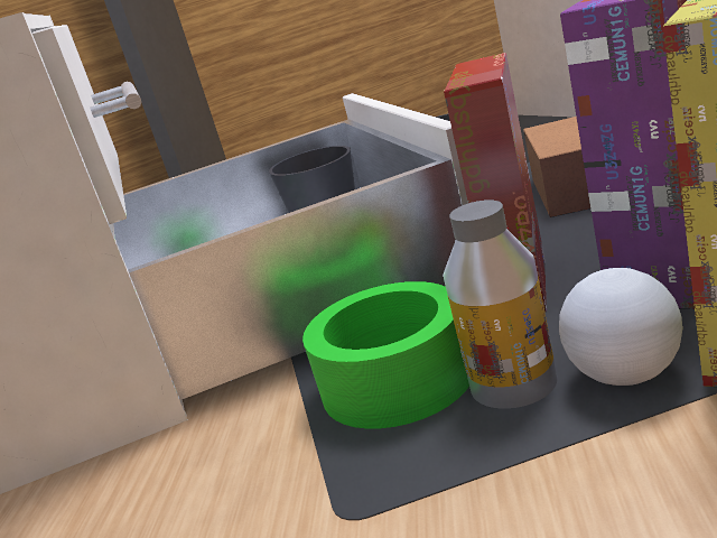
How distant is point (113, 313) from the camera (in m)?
0.512

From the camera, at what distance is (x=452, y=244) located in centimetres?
59.0

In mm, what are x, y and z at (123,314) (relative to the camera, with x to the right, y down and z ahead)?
(-153, 30, 514)

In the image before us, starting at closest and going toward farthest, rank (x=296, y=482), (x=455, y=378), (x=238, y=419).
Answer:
(x=296, y=482), (x=455, y=378), (x=238, y=419)

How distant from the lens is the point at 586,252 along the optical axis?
62.8 centimetres

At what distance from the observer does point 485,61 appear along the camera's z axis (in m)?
0.564

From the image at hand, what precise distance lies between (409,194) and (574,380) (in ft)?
0.589

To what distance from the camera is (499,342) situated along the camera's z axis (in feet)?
1.460

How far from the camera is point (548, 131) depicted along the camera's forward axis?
76.5cm

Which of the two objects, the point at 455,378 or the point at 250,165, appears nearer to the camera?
the point at 455,378

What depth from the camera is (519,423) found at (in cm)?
44.7

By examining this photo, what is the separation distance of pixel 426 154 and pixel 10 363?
326 millimetres

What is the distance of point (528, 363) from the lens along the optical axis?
451mm

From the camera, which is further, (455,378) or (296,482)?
(455,378)

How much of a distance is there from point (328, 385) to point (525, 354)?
121mm

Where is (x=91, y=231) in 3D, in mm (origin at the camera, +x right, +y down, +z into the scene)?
(-167, -23, 493)

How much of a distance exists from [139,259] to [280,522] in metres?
0.415

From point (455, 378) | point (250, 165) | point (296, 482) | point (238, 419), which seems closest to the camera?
point (296, 482)

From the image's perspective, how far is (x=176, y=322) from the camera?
1.779 ft

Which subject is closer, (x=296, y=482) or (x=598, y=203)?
(x=296, y=482)

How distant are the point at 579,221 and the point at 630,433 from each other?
30.8 cm

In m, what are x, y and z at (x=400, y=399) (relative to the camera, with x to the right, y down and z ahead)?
(0.025, 0.078, 0.468)

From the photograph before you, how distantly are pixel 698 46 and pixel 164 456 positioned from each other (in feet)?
1.288
